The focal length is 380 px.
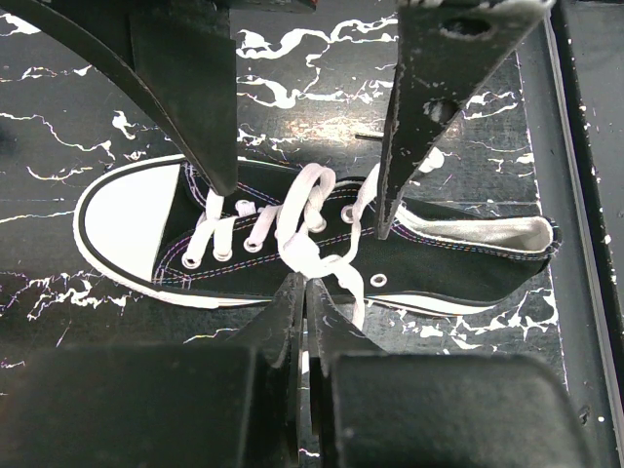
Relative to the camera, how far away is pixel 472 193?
10.34 inches

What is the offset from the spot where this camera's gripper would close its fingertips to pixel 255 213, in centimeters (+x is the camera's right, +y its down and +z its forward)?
(-2.7, -3.2, 4.2)

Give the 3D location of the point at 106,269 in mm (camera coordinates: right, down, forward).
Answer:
(-110, 17, 201)

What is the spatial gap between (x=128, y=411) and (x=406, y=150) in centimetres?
10.0

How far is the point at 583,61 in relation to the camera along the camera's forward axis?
0.952ft

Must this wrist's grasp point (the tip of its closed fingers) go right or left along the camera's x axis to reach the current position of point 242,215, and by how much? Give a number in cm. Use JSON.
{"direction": "left", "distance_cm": 3.5}

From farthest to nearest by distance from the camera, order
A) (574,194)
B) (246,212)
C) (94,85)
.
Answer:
(574,194) > (94,85) > (246,212)

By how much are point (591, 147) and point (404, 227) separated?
0.623 ft

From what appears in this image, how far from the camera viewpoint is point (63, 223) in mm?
237

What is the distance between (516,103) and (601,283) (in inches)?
5.59

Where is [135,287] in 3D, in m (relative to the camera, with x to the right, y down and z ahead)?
(-0.097, 0.027, 0.205)

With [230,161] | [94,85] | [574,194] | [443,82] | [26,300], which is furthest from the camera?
[574,194]

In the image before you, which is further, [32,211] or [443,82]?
[32,211]

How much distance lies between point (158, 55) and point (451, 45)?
9.3 cm

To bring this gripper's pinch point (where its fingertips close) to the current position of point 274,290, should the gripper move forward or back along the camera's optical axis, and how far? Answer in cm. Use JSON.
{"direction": "forward", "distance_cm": 5.8}

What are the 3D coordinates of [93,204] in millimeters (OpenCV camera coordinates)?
(-117, -18, 201)

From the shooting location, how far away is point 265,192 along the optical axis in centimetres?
22.0

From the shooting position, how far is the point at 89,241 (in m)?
0.198

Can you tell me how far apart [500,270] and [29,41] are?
0.336 metres

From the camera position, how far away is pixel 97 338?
22.5 centimetres

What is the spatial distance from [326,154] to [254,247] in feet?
0.322

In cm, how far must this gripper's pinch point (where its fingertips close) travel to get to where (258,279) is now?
6.2

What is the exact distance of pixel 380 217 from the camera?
153mm

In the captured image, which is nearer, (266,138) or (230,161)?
(230,161)

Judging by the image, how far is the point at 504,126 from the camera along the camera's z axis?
27.5cm

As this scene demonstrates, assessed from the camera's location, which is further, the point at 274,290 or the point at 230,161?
the point at 274,290

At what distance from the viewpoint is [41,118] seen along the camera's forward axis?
24.9 cm
